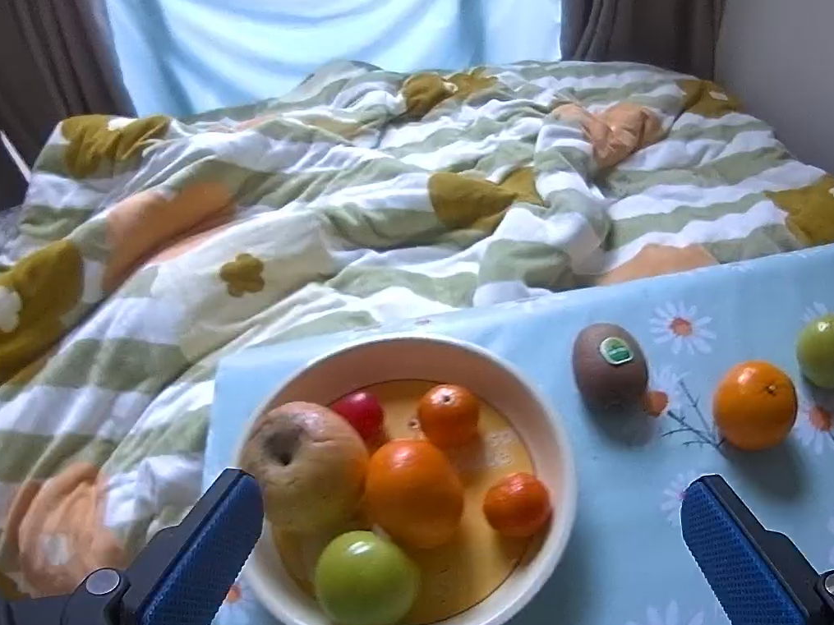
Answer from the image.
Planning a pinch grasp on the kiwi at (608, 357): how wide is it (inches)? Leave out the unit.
1.9
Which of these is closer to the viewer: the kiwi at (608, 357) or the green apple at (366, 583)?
green apple
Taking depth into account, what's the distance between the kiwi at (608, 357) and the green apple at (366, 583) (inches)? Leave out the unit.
7.7
